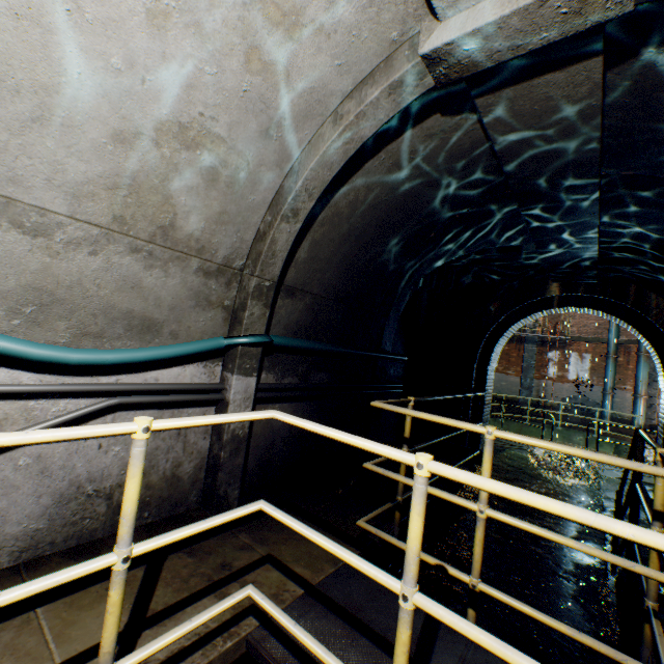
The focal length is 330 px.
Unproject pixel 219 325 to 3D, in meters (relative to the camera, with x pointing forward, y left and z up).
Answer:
(3.10, 1.05, 0.06)

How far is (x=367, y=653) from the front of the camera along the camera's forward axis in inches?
72.3

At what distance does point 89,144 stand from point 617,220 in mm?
5839

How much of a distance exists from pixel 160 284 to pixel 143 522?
1.95 metres

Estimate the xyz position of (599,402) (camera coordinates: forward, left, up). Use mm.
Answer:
(18422, -14824, -3886)

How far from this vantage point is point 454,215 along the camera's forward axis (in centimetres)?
447

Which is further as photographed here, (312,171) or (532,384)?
(532,384)

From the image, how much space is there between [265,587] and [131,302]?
221 cm

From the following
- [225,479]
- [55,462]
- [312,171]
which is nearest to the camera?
[55,462]

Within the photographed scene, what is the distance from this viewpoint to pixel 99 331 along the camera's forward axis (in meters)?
2.36

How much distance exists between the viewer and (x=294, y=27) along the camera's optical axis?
2.10m

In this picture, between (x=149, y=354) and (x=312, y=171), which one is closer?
(x=149, y=354)

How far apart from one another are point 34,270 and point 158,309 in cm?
78

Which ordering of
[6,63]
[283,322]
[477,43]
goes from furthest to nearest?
1. [283,322]
2. [477,43]
3. [6,63]

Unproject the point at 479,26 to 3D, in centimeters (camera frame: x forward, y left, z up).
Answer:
(195, -87, 179)

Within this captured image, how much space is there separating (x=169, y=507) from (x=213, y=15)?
3.58 m

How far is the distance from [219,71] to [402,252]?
312 centimetres

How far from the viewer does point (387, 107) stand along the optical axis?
252 centimetres

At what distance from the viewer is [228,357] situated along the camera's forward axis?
312 centimetres

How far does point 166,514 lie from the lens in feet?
9.44

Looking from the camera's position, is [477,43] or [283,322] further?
[283,322]

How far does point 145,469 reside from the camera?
2.71m

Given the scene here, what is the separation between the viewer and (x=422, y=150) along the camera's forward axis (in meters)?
3.29
